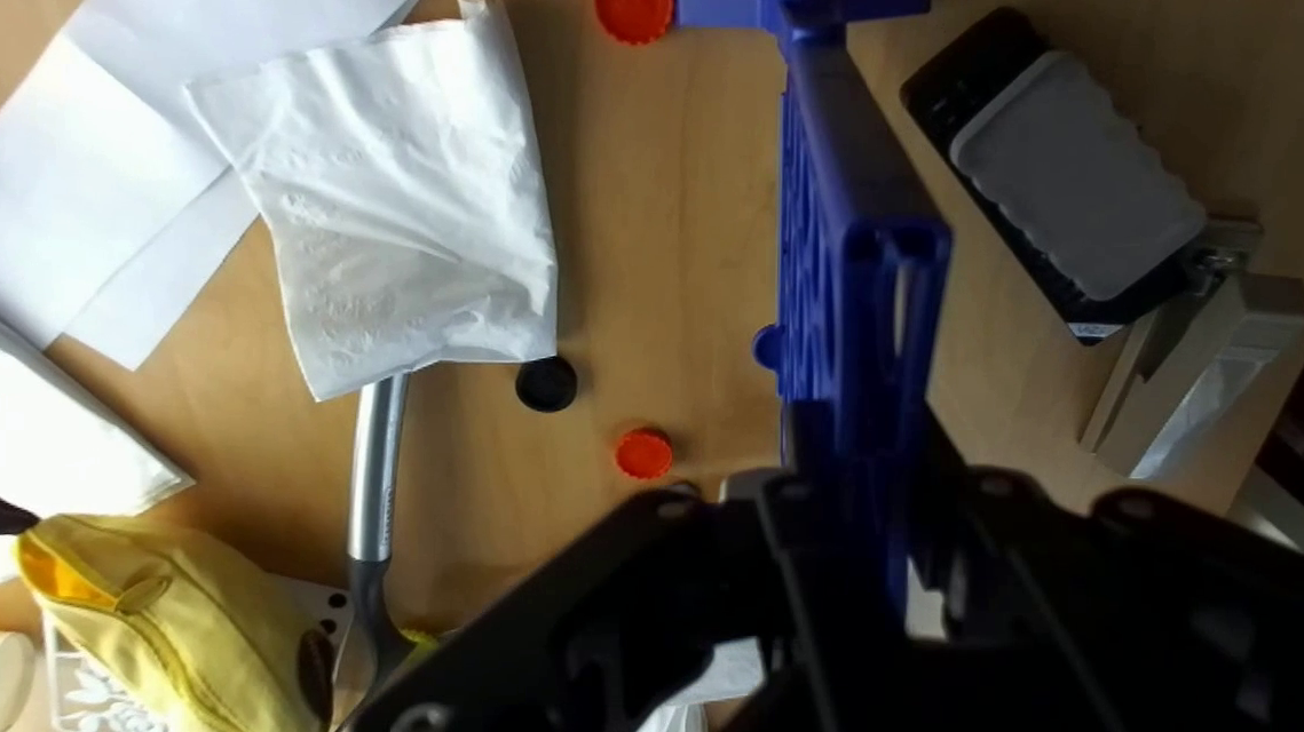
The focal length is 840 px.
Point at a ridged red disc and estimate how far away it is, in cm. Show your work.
Pixel: (633, 1)
Opposite edges: (593, 2), (674, 2)
Size in the image = 674 - 593 = 81 px
Actual size ≈ 3.2 cm
Distance = focal length * actual size / size in the image = 840 * 3.2 / 81 = 33.2 cm
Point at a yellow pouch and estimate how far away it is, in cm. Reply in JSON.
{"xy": [194, 634], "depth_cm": 44.6}
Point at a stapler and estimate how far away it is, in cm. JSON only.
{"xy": [1199, 375], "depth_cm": 38.1}
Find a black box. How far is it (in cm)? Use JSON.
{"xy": [1068, 169], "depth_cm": 33.0}
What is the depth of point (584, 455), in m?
0.459
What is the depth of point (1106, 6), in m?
0.338
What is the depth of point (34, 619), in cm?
52.1
